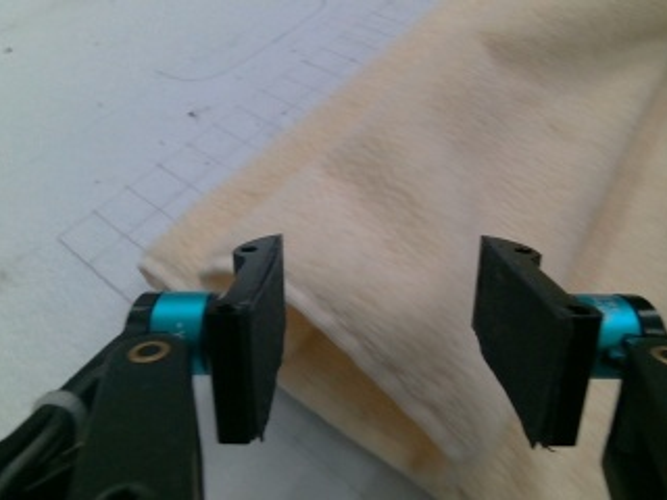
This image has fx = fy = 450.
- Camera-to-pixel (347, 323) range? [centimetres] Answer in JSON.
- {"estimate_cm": 13.6}
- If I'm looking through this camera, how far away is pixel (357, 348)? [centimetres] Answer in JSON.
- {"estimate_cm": 13.1}
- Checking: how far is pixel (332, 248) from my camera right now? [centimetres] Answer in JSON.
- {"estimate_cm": 16.3}
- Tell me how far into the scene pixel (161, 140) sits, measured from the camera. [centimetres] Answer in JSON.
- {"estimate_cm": 24.5}
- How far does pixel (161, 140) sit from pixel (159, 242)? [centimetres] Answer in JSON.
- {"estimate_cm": 8.6}
